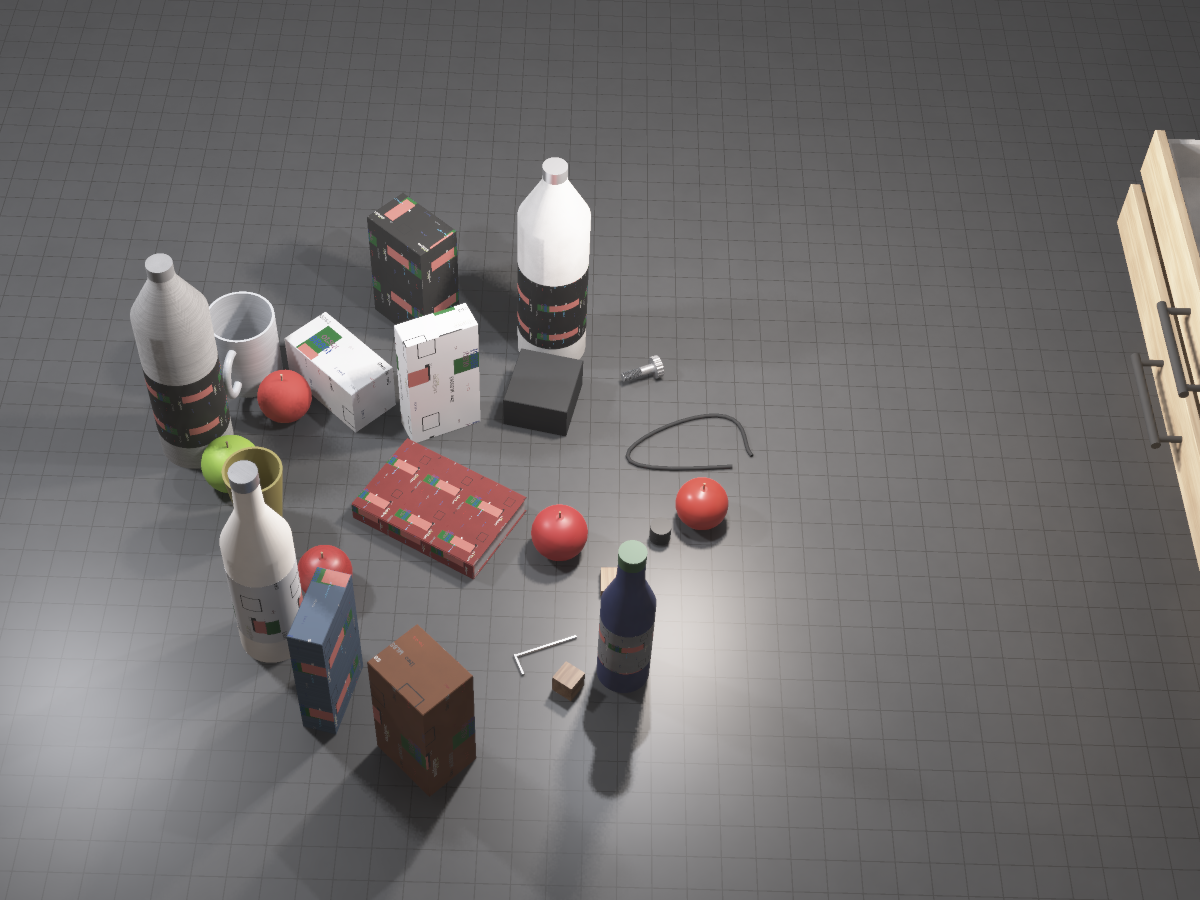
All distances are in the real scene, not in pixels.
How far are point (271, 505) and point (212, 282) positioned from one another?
439 mm

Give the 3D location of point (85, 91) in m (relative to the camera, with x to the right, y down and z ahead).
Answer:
(-0.747, -0.521, 2.625)

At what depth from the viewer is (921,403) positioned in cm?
230.9

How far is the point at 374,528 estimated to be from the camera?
2156 millimetres

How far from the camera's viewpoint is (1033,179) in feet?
8.459

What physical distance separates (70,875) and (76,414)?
24.60 inches

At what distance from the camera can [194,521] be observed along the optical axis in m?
2.153

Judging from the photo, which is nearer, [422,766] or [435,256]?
[422,766]

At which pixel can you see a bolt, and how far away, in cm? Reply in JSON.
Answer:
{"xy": [647, 369], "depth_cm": 230.3}

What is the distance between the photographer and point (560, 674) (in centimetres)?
200.8

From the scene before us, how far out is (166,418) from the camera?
2134 mm

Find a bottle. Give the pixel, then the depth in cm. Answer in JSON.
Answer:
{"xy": [259, 568], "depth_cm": 189.2}

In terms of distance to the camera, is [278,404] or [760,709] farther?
[278,404]

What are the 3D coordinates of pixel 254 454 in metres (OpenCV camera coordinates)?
(-0.402, 0.005, 2.104)

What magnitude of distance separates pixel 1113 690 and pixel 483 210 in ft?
3.472

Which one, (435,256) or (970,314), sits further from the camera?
(970,314)

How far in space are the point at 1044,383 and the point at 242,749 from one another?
3.647 ft

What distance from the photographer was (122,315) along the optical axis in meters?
2.355

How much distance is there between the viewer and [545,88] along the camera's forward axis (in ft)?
8.742
